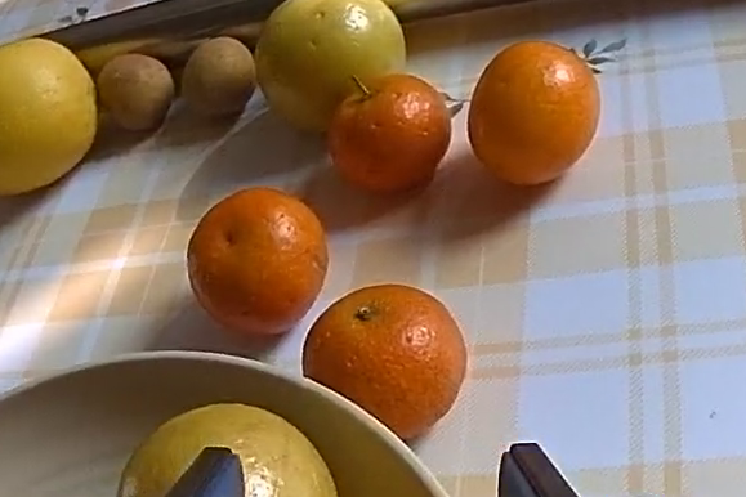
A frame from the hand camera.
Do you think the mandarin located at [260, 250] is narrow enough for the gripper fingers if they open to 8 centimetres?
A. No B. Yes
B.
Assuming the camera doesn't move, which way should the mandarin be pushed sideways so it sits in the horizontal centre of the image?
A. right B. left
A.
